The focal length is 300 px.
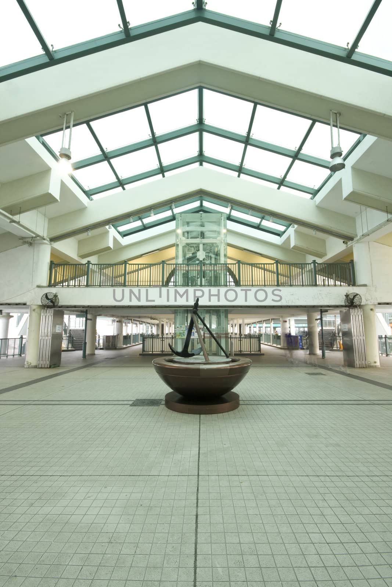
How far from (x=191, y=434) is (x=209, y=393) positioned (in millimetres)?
1288

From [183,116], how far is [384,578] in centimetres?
1365

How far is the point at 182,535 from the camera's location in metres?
2.43

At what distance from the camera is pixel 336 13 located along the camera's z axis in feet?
22.2

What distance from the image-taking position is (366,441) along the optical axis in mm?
4504

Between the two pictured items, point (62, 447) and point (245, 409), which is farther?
point (245, 409)

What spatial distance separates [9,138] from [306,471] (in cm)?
1034

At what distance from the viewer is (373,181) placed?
10.6 meters

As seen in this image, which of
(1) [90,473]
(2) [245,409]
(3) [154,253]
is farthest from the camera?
(3) [154,253]

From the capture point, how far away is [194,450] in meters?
4.13

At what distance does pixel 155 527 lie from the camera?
8.33 ft

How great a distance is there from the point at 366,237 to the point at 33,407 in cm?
1369

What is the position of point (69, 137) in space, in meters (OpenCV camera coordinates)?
(-3.19, -3.95, 7.62)

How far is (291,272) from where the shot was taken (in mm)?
14484

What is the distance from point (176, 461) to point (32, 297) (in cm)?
1223

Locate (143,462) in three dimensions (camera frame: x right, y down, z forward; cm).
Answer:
(-66, 213, 379)

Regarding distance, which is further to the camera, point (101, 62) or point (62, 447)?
point (101, 62)

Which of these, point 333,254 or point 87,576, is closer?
point 87,576

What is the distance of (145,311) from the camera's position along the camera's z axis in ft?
53.6

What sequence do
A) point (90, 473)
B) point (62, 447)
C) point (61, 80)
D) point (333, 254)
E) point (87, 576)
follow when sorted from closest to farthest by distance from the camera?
point (87, 576)
point (90, 473)
point (62, 447)
point (61, 80)
point (333, 254)

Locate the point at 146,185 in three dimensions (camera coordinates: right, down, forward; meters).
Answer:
(-2.61, -5.70, 15.84)

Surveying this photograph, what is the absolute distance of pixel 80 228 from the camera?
1474 cm

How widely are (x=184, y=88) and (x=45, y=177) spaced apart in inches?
224
